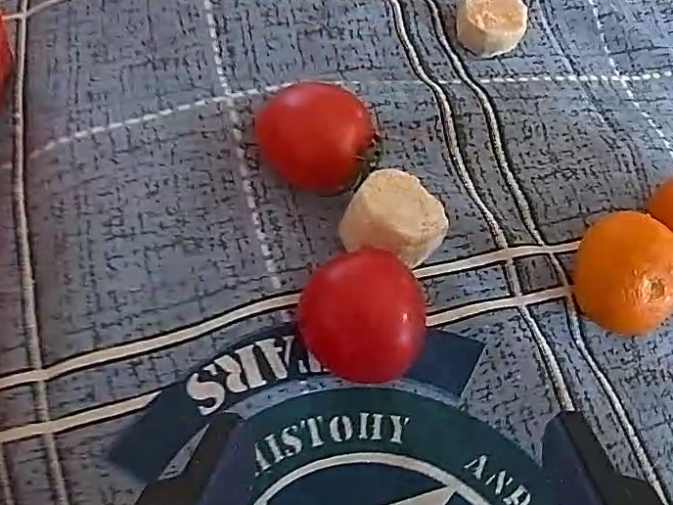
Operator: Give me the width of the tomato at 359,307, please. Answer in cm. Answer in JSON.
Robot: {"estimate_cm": 3.2}
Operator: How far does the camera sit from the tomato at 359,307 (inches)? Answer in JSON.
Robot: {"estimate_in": 5.6}
